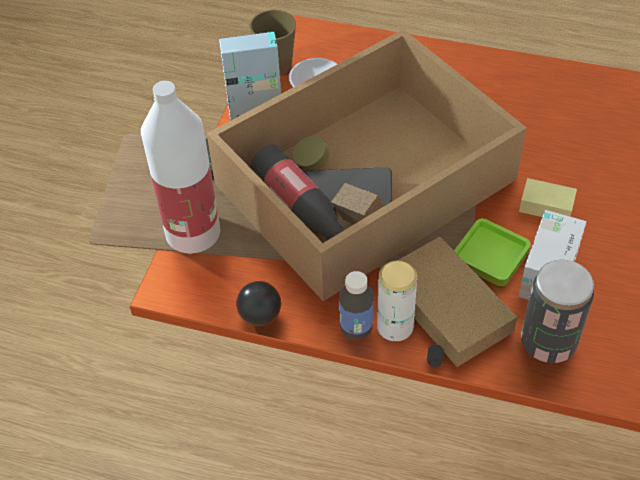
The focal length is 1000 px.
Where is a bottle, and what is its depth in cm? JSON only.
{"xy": [180, 172], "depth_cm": 143.3}
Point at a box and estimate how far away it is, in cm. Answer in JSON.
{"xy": [250, 71], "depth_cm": 164.4}
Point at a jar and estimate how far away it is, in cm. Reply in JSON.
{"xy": [557, 310], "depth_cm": 134.1}
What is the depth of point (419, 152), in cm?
169.7
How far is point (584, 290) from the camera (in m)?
1.339
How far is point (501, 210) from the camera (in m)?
1.621
